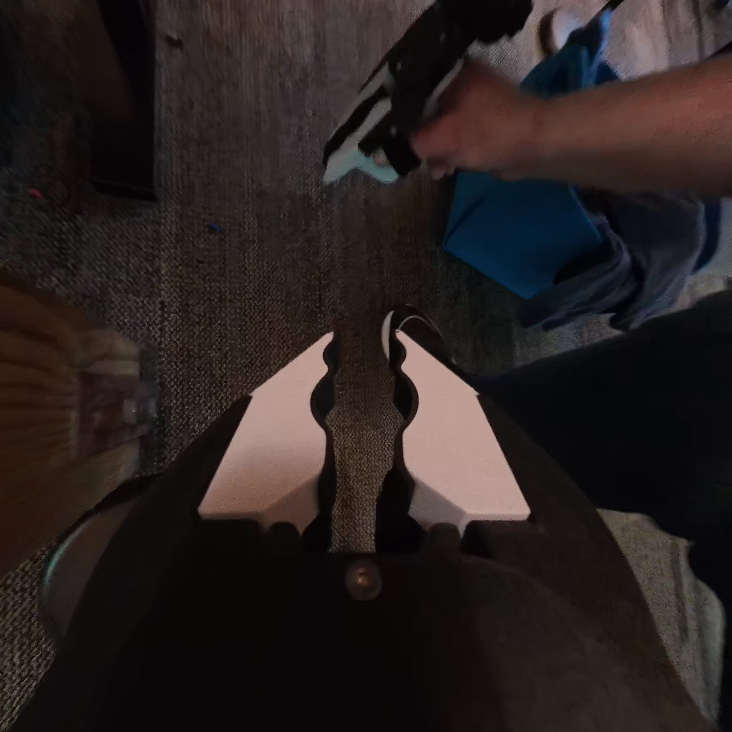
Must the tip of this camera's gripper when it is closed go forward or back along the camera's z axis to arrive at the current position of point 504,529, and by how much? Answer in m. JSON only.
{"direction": "back", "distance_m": 0.092}

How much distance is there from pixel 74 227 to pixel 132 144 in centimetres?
14.8

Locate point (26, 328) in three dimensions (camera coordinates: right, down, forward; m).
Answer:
(-0.220, -0.024, 0.199)

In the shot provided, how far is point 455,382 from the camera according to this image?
99 millimetres

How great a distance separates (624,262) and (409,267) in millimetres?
375

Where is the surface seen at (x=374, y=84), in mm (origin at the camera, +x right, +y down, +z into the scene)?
(8, -255, 279)

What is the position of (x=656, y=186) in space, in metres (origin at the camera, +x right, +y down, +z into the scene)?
(0.227, -0.140, 0.240)

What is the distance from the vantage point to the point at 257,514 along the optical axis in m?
0.062

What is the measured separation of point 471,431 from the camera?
8.1 cm

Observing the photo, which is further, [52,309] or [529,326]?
[529,326]

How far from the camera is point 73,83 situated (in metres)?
0.454

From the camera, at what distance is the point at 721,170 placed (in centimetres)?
21.4

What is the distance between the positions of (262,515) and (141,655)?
24mm

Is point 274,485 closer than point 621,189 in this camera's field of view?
Yes

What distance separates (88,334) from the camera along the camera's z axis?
0.940 feet

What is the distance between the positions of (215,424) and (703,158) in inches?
13.54

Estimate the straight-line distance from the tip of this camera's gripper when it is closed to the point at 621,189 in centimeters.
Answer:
26.9

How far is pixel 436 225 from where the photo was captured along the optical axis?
0.716 metres

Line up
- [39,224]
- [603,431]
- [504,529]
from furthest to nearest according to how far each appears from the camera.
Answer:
[39,224] → [603,431] → [504,529]

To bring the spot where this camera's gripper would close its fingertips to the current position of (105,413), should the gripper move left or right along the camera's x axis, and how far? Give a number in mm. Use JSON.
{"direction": "left", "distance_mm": 244}

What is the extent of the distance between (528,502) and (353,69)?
0.902 meters

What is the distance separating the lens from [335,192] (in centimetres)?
61.6

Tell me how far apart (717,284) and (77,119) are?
2007 mm

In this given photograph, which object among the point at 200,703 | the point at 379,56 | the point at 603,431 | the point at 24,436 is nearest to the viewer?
the point at 200,703

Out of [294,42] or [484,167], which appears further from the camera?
[294,42]

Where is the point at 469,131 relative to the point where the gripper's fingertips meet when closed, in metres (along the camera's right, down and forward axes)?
(0.085, -0.177, 0.101)

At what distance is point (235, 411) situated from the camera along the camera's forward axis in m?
0.088
